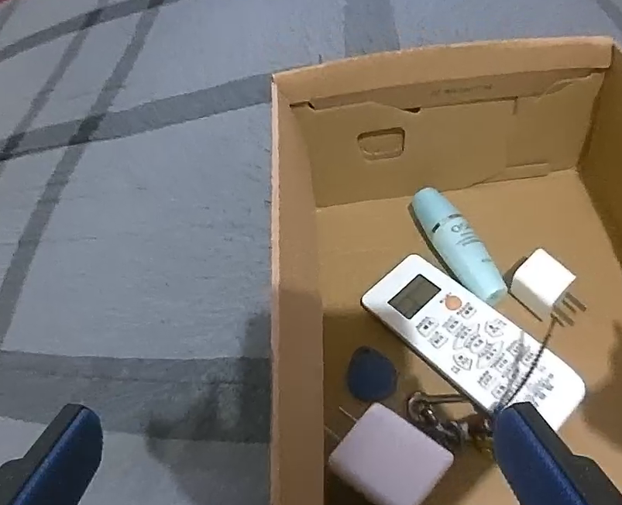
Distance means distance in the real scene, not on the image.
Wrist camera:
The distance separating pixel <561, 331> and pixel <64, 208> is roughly 41 cm.
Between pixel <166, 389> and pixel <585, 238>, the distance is 29 cm.
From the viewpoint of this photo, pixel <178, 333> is 30 cm away.
